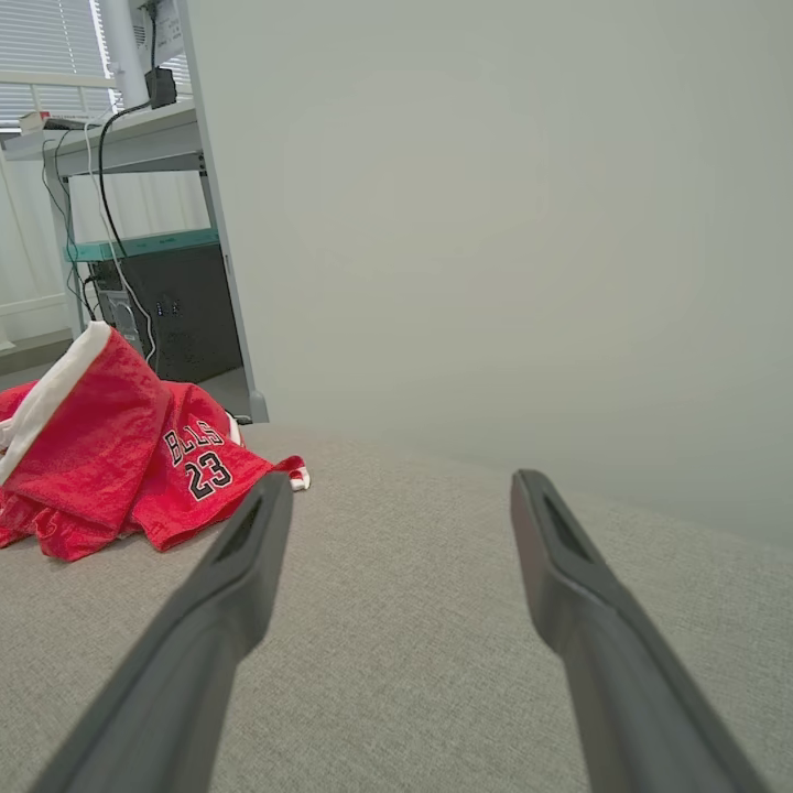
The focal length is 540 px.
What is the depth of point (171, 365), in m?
1.930
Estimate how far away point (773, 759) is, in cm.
21.3
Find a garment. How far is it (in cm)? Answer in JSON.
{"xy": [127, 460], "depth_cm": 39.6}
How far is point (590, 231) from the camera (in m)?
0.614
